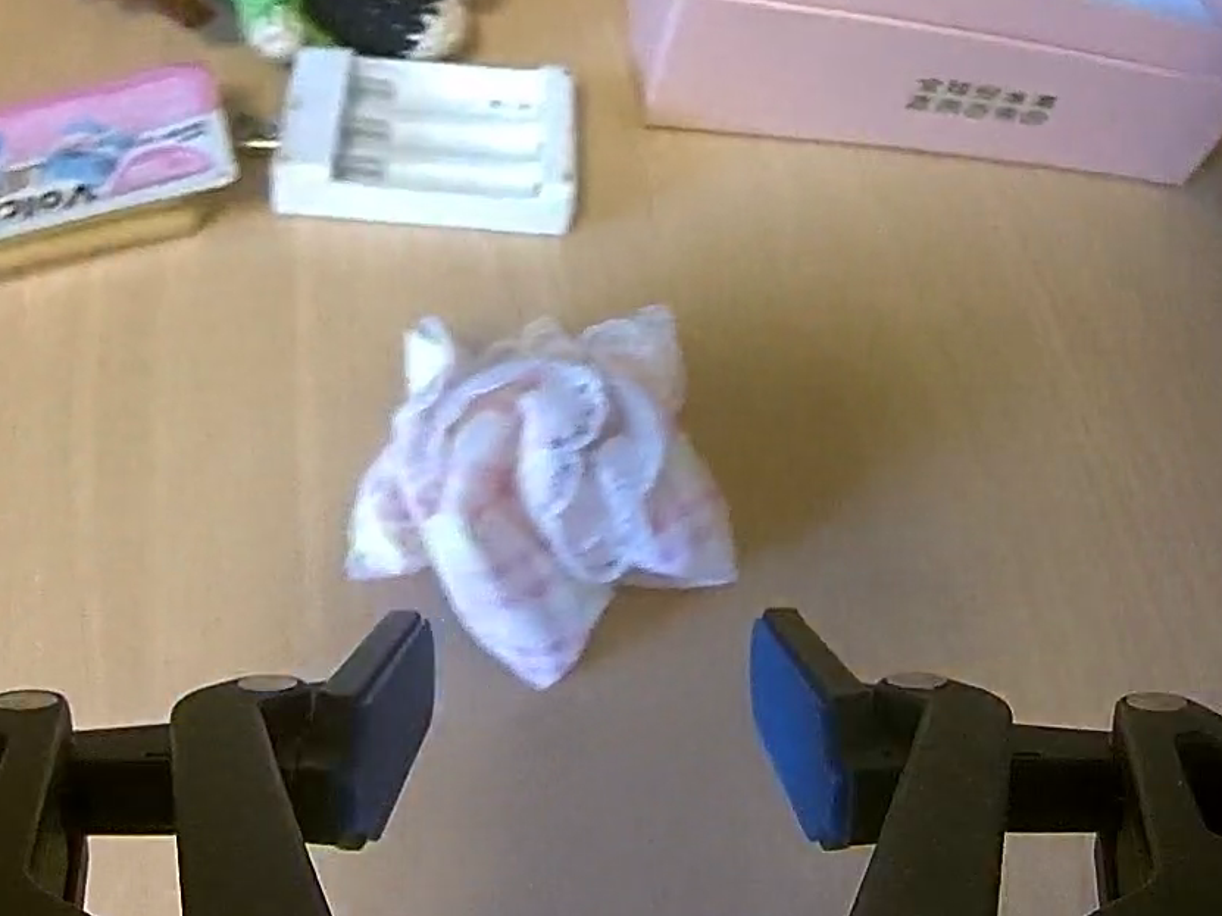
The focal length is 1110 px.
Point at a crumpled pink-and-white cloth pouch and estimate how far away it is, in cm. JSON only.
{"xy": [541, 485], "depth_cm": 19.7}
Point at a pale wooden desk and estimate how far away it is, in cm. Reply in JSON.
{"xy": [953, 397], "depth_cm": 28.1}
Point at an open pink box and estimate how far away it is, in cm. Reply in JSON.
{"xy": [924, 88], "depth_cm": 29.7}
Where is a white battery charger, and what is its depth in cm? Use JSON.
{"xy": [424, 143], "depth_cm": 27.7}
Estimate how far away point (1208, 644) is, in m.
0.256
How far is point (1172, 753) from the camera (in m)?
0.079
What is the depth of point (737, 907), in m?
0.204
